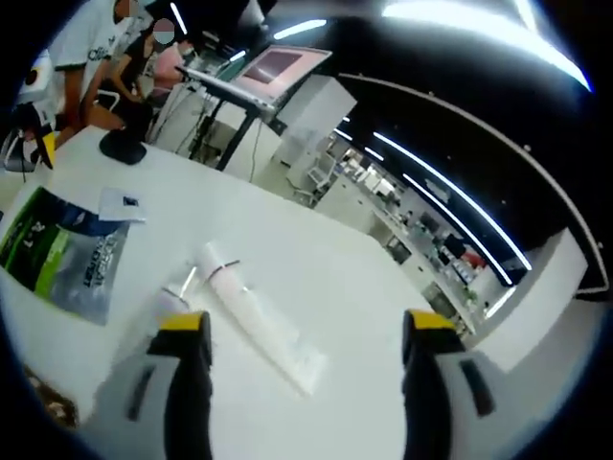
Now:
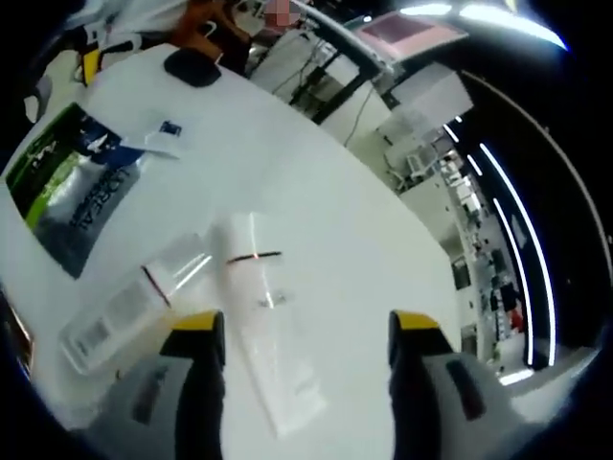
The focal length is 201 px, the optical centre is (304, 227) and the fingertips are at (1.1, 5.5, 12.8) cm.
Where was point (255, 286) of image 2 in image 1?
[231, 285]
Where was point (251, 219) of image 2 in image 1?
[209, 245]
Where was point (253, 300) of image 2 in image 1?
[235, 296]
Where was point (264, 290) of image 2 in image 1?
[239, 287]
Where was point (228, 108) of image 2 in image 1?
[162, 178]
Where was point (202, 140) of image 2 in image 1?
[156, 205]
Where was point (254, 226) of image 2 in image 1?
[213, 248]
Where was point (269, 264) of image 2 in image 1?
[236, 270]
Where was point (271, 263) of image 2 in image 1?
[236, 268]
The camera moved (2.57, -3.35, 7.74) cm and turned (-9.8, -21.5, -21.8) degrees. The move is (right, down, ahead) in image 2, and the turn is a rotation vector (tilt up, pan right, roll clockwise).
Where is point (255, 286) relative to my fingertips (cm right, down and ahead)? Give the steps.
Same point in image 1: (231, 285)
Lens distortion: small
Corrected for the turn = (231, 285) rotated by (9.8, 21.5, 21.8) degrees = (300, 232)
Shift in y = 232 - 286 = -54 px
Pixels from centre = 232 - 227 = 5 px
Depth = (focal length * move down - pixels from centre * move ahead) / shift = (201 * (-3.35) - 5 * 7.74) / (-54) = (-673.35 - 38.7) / (-54) = -712.05 / (-54) = 13.2 cm
Right of the camera ≈ -3.4 cm
Down from the camera ≈ 4.1 cm
From the fingertips = (right, down, depth) - fingertips = (-3.4, 4.1, 13.2) - (1.1, 5.5, 12.8) = (-4.5, -1.4, 0.4) cm
Between the fingers? maybe
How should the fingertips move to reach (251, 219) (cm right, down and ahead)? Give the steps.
Same point in image 1: (209, 245)
Lens distortion: too large to triangulate
Estimated depth ≈ 14.7 cm
Right of the camera ≈ -4.0 cm
Down from the camera ≈ -0.5 cm
From the fingertips = (right, down, depth) - fingertips = (-4.0, -0.5, 14.7) - (1.1, 5.5, 12.8) = (-5.1, -6.0, 1.9) cm
Between the fingers? no
